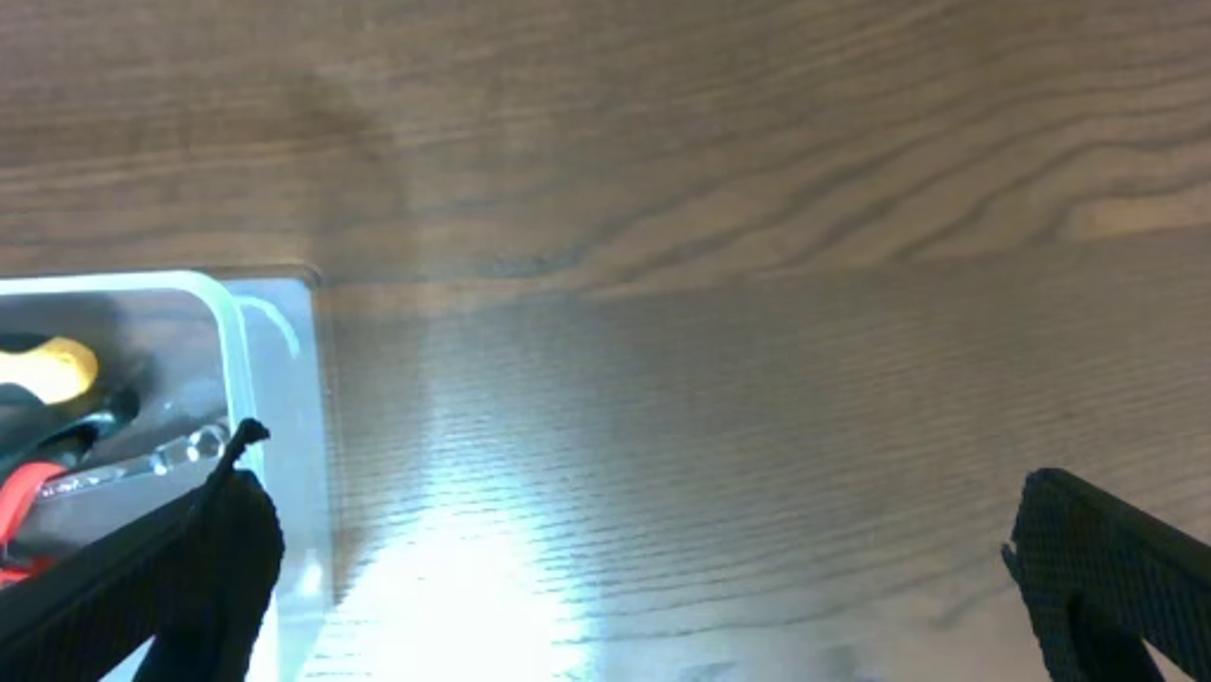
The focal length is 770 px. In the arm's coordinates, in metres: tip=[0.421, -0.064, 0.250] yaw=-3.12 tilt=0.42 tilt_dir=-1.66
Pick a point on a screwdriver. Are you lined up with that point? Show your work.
Screwdriver: pixel (5, 369)
Where the gripper would land: (612, 320)
Gap right in the picture ≈ -0.251 m
Gap up in the picture ≈ -0.020 m
Picture right, in the arm's axes = (cos(yaw), sin(yaw)) = (cos(-3.12), sin(-3.12)) = (-1.000, -0.022)
Picture up, in the arm's axes = (-sin(yaw), cos(yaw)) = (0.022, -1.000)
Move = gap right × picture right + gap up × picture up = -0.251 × (-1.000, -0.022) + (-0.020) × (0.022, -1.000) = (0.251, 0.026) m
New position = tip + move = (0.421, -0.064) + (0.251, 0.026) = (0.672, -0.038) m
Length of the move = √(0.251² + 0.026²) = 0.252 m
Lined up (within 0.02 m)? 0.252 ≥ 0.02, so no
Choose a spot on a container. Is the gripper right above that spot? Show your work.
Container: pixel (210, 338)
Where the gripper would land: (612, 320)
Gap right in the picture ≈ -0.183 m
Gap up in the picture ≈ -0.010 m
Picture right, in the arm's axes = (cos(yaw), sin(yaw)) = (cos(-3.12), sin(-3.12)) = (-1.000, -0.022)
Picture up, in the arm's axes = (-sin(yaw), cos(yaw)) = (0.022, -1.000)
Move = gap right × picture right + gap up × picture up = -0.183 × (-1.000, -0.022) + (-0.010) × (0.022, -1.000) = (0.183, 0.014) m
New position = tip + move = (0.421, -0.064) + (0.183, 0.014) = (0.604, -0.050) m
Length of the move = √(0.183² + 0.014²) = 0.184 m
Lined up (within 0.02 m)? 0.184 ≥ 0.02, so no
